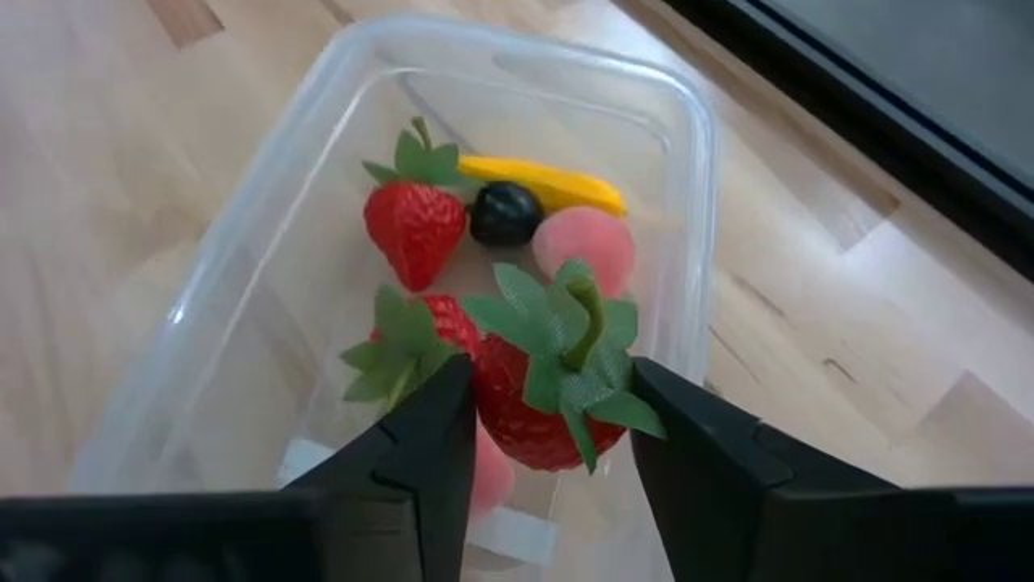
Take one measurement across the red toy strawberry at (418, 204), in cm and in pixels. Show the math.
Physical size ≈ 3.0 cm
Edge pixels: (365, 207), (460, 203)
Size in the image = √((460 − 365)² + (207 − 203)²) = 95 px
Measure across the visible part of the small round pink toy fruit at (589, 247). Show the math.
Physical size ≈ 3.2 cm
Edge pixels: (536, 229), (632, 263)
Size in the image = √((632 − 536)² + (263 − 229)²) = 102 px
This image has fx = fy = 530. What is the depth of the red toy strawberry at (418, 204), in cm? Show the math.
Distance = focal length × physical size ÷ size in the image = 530 × 3.0 ÷ 95 = 16.7 cm
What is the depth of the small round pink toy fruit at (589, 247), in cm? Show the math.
Distance = focal length × physical size ÷ size in the image = 530 × 3.2 ÷ 102 = 16.6 cm
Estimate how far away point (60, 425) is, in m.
0.16
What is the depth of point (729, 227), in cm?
20.2
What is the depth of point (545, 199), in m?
0.18
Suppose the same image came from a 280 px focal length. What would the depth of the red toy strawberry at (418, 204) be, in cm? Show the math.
Distance = focal length × physical size ÷ size in the image = 280 × 3.0 ÷ 95 = 8.8 cm
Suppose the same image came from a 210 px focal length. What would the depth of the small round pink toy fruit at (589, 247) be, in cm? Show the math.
Distance = focal length × physical size ÷ size in the image = 210 × 3.2 ÷ 102 = 6.6 cm
